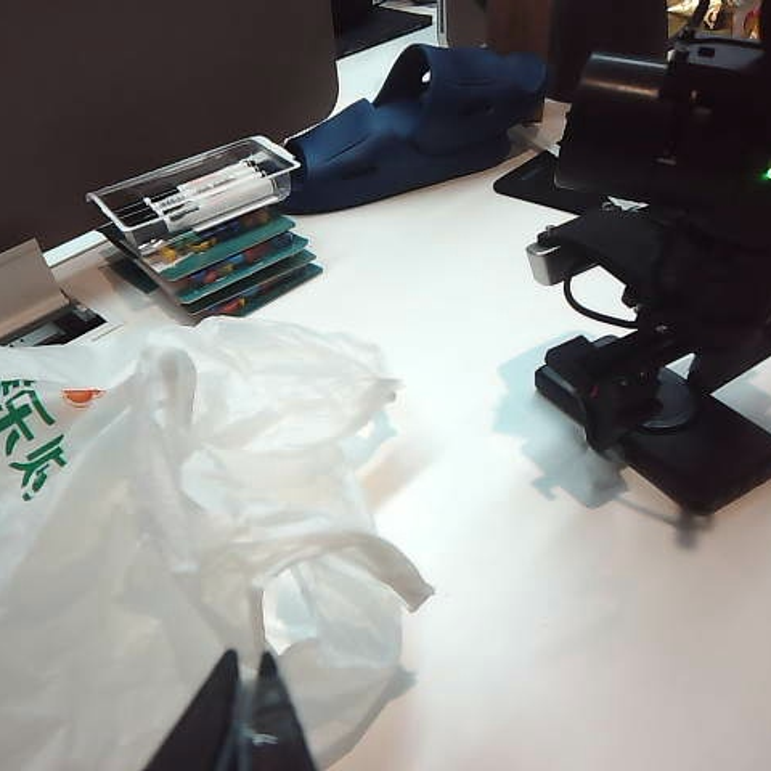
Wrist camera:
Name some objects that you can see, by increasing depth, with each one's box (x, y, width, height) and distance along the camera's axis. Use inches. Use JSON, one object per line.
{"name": "clear plastic tray", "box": [87, 137, 212, 117], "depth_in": 25.9}
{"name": "dark blue slipper", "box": [283, 45, 263, 169], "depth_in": 28.3}

